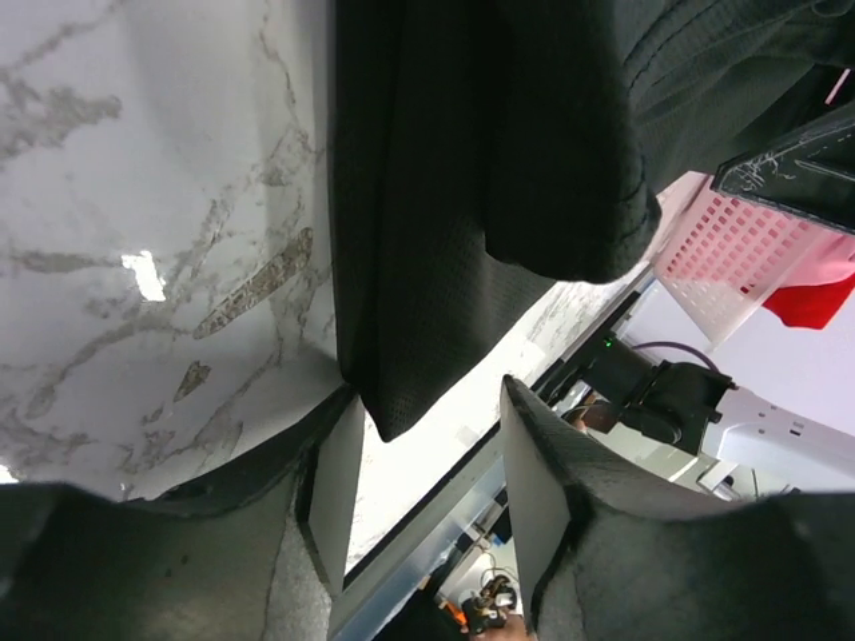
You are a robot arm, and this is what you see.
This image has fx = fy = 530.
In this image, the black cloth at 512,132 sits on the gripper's right.
